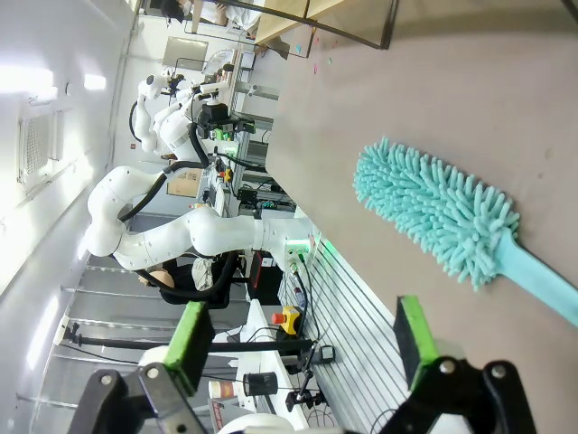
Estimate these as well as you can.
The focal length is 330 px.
[request] Find the distance between pixel (364, 366) and the camera. (Unit: m) Roughly is fine. Number only.
[reply] 0.7
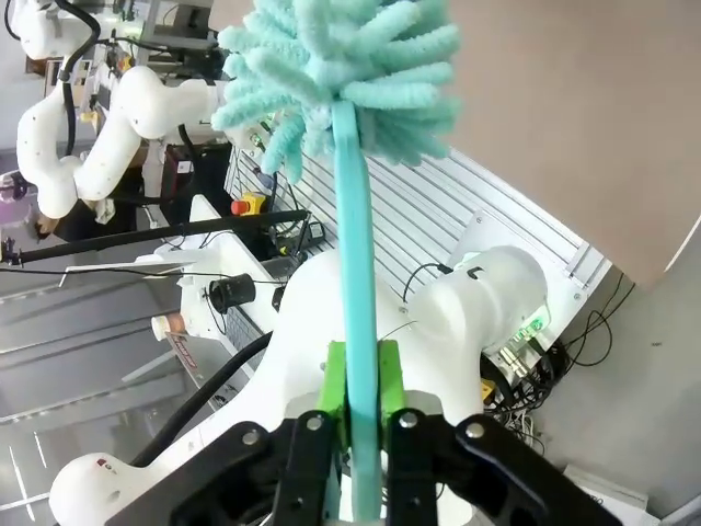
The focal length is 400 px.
[request] Find the distance between pixel (119, 352) and the camera. (Unit: m) Roughly is fine. Number only.
[reply] 3.1
